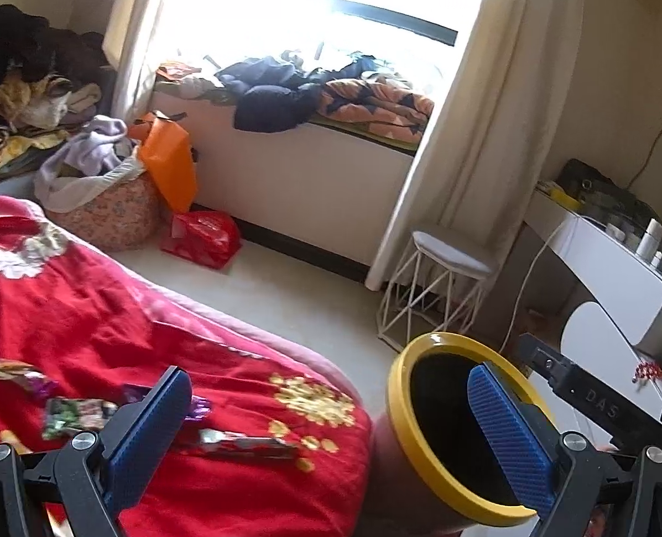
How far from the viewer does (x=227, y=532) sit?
0.181m

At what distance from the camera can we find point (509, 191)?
1.203 m

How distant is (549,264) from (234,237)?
1431mm

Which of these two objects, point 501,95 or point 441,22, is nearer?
point 501,95

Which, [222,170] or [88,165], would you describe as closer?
[88,165]

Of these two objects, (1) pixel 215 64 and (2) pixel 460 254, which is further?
(1) pixel 215 64

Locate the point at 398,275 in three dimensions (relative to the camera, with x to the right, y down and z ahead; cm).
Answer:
(25.0, 2.7, 124.5)

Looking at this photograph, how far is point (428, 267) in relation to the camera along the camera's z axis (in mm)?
1238

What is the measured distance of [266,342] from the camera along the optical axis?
399 mm

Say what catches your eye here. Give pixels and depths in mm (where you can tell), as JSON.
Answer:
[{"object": "yellow-rimmed bin", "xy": [400, 415], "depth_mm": 293}, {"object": "red bag", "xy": [203, 238], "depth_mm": 1392}, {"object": "red flowered blanket", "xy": [48, 313], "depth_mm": 270}, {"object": "flowered laundry bag", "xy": [109, 208], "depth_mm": 1144}, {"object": "white wire stool", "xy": [441, 285]}, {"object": "orange bag", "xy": [167, 167], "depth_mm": 1285}]

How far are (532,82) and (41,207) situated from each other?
2.078 metres

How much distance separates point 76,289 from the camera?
1.096 ft

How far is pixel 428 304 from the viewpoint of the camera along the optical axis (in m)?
1.508

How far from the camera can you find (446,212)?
1.313 meters

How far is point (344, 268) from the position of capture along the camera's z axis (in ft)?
5.369

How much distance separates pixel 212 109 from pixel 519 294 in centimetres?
165.7

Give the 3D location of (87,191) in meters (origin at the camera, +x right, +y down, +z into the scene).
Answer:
(-0.946, -0.309, 1.057)

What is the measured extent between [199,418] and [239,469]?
54mm
